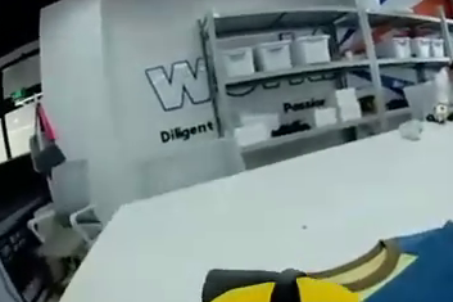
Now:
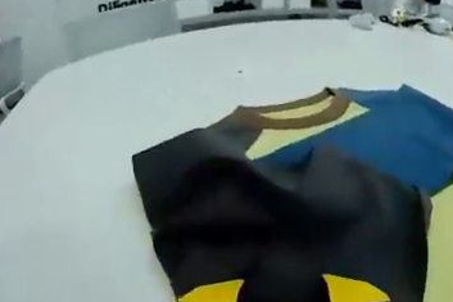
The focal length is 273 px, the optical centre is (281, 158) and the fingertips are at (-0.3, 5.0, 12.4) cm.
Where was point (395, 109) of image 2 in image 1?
[440, 251]
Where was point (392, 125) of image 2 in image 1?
[437, 268]
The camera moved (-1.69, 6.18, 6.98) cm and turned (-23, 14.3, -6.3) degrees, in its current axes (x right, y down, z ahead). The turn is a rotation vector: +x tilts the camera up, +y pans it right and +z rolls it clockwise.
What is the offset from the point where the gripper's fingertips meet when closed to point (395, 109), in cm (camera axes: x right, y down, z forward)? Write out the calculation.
Match in image 1: (440, 251)
Lens distortion: too large to triangulate
Depth by eye ≈ 29.9 cm
Right of the camera ≈ 13.5 cm
Down from the camera ≈ -5.7 cm
From the fingertips = (right, down, depth) - fingertips = (13.5, -5.7, 29.9) - (-0.3, 5.0, 12.4) = (13.8, -10.7, 17.5) cm
Between the fingers? no
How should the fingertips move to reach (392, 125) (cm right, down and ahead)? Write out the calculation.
Match in image 1: (437, 268)
Lens distortion: too large to triangulate
Depth by eye ≈ 26.7 cm
Right of the camera ≈ 11.5 cm
Down from the camera ≈ -3.5 cm
From the fingertips = (right, down, depth) - fingertips = (11.5, -3.5, 26.7) - (-0.3, 5.0, 12.4) = (11.8, -8.5, 14.3) cm
Between the fingers? no
